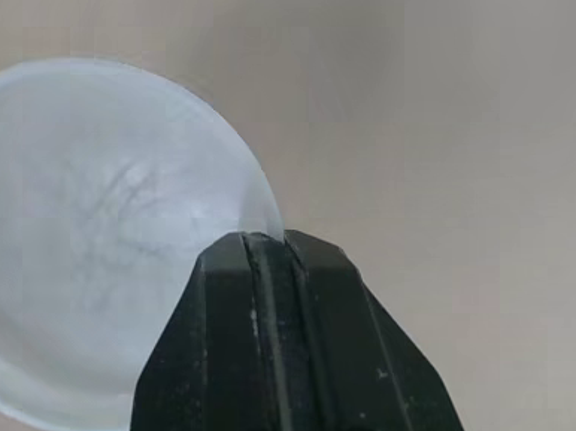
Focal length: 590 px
<question>how far away is the point at (x=60, y=184) from the camera in this shot
In millimetres, please.</question>
<answer>111 mm</answer>
<question>does the point at (x=2, y=334) sit further than 70 mm away from the lens
Reply YES or NO.</question>
<answer>YES</answer>
<question>depth from camera for the point at (x=141, y=146)
In millimetres, please.</question>
<answer>115 mm</answer>
<question>The point at (x=179, y=27) or the point at (x=108, y=367): which one is farther away from the camera?</question>
<answer>the point at (x=179, y=27)</answer>
<question>What's the range from the camera to the point at (x=54, y=407)? In millimetres, please.</question>
<answer>108 mm</answer>
